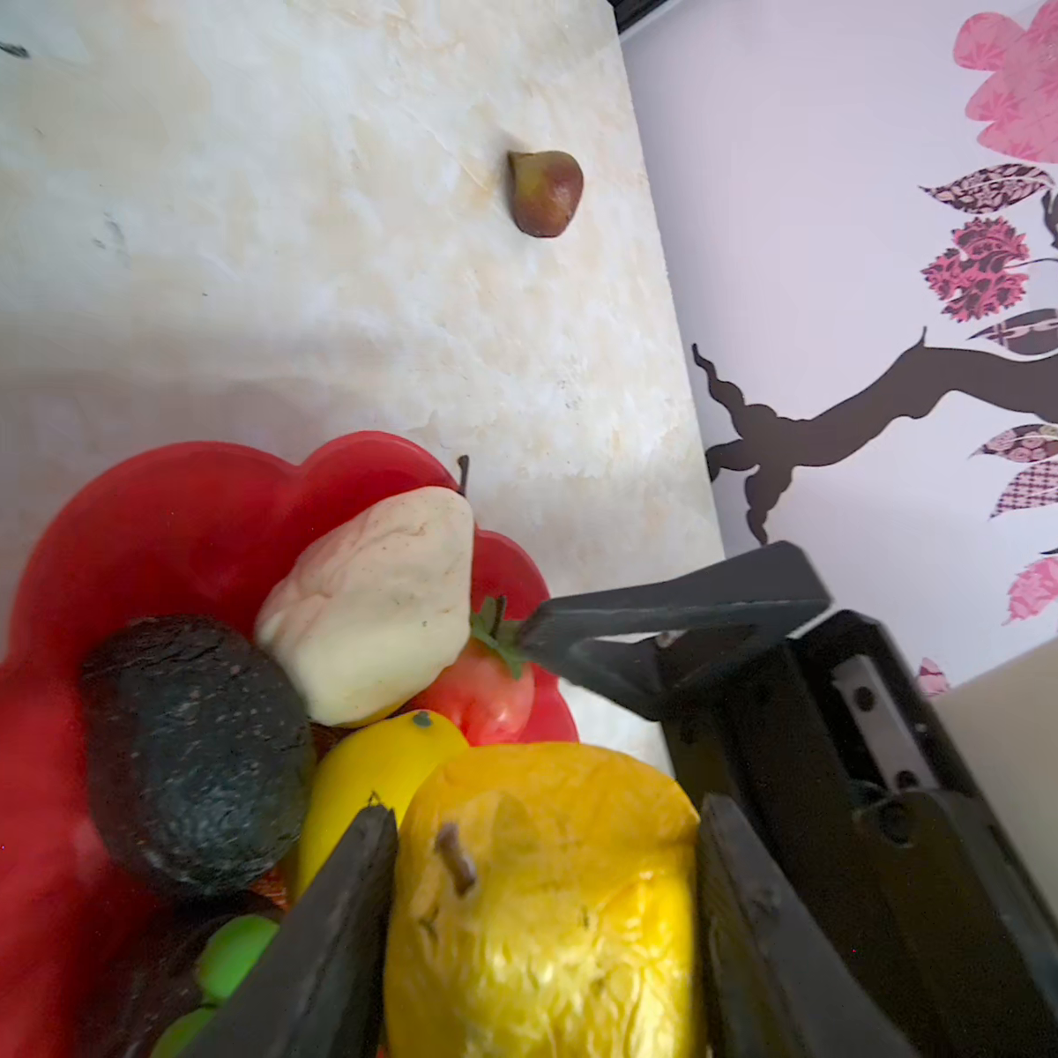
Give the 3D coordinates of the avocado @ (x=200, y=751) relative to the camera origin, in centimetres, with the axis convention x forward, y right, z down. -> (15.7, -8.8, 6.1)
